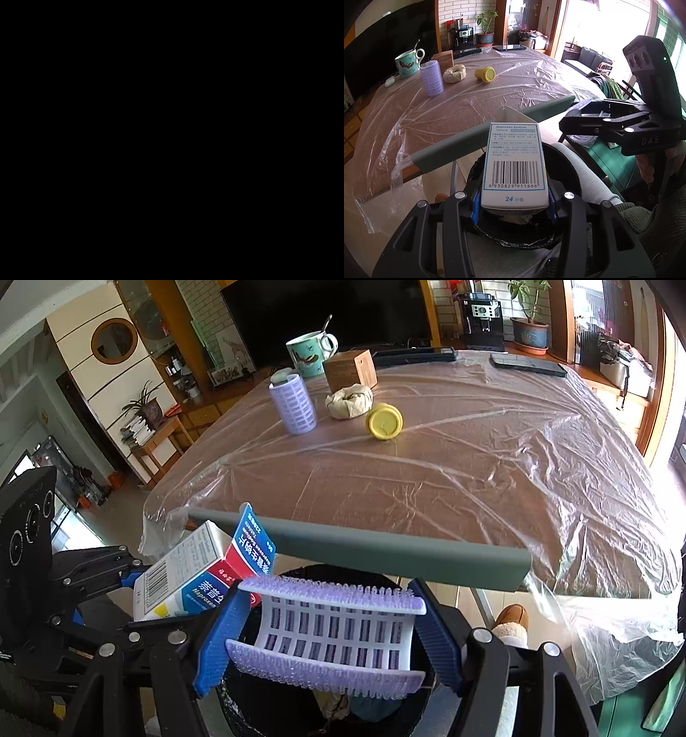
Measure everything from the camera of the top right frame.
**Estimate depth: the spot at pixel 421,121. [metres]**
approximately 0.182 metres

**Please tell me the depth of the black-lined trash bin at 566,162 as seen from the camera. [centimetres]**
approximately 27.7 centimetres

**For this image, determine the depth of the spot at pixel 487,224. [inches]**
approximately 8.9 inches

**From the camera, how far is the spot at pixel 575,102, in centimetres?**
approximately 26.3 centimetres

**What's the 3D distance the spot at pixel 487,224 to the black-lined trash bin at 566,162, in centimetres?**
approximately 22.0 centimetres

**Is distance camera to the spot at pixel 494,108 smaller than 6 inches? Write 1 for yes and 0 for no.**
0

